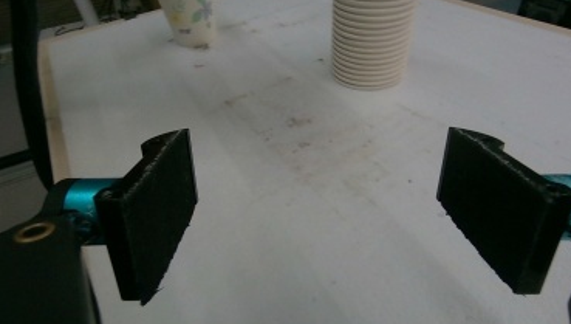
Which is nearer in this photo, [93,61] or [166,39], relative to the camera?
[93,61]

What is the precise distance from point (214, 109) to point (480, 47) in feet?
0.958

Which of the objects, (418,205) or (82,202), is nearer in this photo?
(82,202)

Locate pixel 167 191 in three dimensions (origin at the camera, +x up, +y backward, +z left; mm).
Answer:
(-8, -90, 31)

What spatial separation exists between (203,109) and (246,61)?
0.099 metres

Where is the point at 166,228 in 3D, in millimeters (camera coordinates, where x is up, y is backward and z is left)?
(-17, -88, 31)

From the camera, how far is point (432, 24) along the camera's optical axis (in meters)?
0.417

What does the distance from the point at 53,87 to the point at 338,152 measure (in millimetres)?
324

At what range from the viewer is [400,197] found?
21.5 cm

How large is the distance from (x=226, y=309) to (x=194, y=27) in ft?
1.115

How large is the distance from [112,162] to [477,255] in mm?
262

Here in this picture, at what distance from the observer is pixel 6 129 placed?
1509 mm

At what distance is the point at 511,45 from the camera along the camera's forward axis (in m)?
0.358

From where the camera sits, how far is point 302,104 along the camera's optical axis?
30.4 cm

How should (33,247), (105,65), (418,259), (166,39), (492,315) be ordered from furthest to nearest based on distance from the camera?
(166,39) → (105,65) → (418,259) → (492,315) → (33,247)

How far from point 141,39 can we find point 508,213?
48.1cm

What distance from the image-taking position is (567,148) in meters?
0.236

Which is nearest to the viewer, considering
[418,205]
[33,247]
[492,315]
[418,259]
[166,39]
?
[33,247]

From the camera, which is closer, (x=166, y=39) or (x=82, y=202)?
(x=82, y=202)

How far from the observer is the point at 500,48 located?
35.4 cm

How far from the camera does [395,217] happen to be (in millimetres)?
203

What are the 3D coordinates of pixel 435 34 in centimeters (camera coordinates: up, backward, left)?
(14.9, -39.3, -17.7)

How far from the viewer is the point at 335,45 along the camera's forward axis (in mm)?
316
